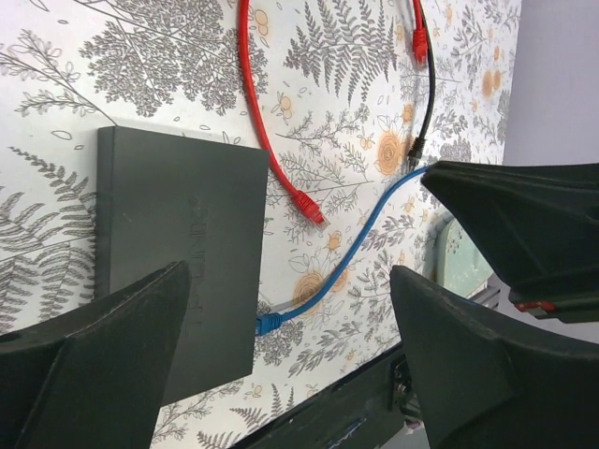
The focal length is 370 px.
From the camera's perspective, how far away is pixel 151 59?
0.676 ft

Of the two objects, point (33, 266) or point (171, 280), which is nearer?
point (171, 280)

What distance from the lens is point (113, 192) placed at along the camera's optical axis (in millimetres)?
179

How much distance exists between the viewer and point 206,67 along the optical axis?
230 mm

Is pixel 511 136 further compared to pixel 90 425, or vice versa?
pixel 511 136

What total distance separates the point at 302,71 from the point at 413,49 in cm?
16.9

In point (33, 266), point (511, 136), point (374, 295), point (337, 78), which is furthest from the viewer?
point (511, 136)

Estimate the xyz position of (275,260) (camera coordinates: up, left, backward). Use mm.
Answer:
(-26, 13, -297)

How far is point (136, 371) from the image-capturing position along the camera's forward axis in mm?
100

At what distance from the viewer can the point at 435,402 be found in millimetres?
102

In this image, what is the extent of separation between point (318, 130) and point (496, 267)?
173 mm

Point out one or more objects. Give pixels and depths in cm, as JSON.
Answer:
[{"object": "red plug", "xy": [310, 208], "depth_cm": 30.0}, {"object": "embossed lettering", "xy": [196, 253], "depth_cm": 21.6}]

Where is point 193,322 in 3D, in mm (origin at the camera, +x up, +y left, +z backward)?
(-57, 60, -221)

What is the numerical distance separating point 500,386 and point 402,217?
36.9 centimetres

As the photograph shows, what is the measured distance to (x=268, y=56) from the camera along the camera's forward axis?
0.859 ft

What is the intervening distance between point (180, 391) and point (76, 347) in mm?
170

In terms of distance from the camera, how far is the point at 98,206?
0.19 metres

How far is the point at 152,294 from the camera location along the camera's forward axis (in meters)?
0.11
